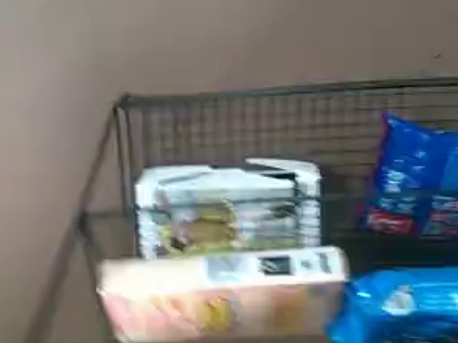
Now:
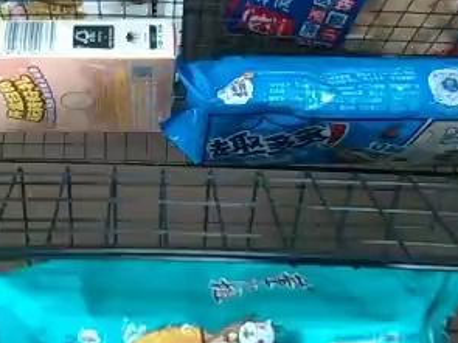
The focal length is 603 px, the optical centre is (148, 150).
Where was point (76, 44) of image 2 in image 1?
[265, 273]
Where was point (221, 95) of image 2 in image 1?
[384, 307]
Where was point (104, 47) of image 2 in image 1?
[287, 274]
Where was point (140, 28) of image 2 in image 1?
[311, 257]
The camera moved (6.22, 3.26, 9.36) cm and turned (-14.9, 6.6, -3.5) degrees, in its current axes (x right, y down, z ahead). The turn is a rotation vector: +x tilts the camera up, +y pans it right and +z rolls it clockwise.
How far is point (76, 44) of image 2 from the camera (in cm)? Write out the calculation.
In image 1: (265, 273)
Lens distortion: small
With the camera's turn undone = (265, 273) rotated by (14.9, -6.6, 3.5) degrees = (190, 118)
Disparity in x = 190 − 76 = 114 px
Pixels from centre = 190 − 148 = 42 px
Depth = (focal length × move right − pixels from centre × move ahead) ÷ disparity = (603 × 6.22 − 42 × 9.36) ÷ 114 = (3750.66 − 393.12) ÷ 114 = 3357.54 ÷ 114 = 29.5 cm
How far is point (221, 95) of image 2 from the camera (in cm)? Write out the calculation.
In image 1: (384, 307)
Lens distortion: small
With the camera's turn undone = (384, 307) rotated by (14.9, -6.6, 3.5) degrees = (296, 155)
Disparity in x = 296 − 221 = 75 px
Pixels from centre = 296 − 148 = 148 px
Depth = (focal length × move right − pixels from centre × move ahead) ÷ disparity = (603 × 6.22 − 148 × 9.36) ÷ 75 = (3750.66 − 1385.28) ÷ 75 = 2365.38 ÷ 75 = 31.5 cm
